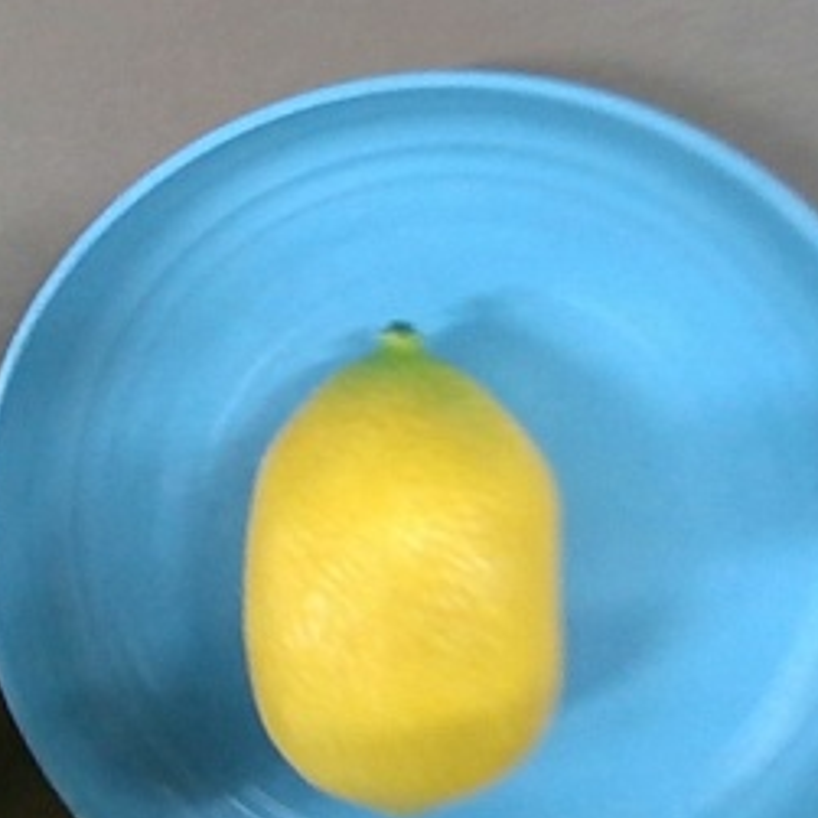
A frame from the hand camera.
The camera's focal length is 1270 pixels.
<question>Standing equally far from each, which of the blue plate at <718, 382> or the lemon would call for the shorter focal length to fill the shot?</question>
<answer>The blue plate.</answer>
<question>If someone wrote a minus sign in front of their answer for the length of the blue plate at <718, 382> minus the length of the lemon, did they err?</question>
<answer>Yes.</answer>
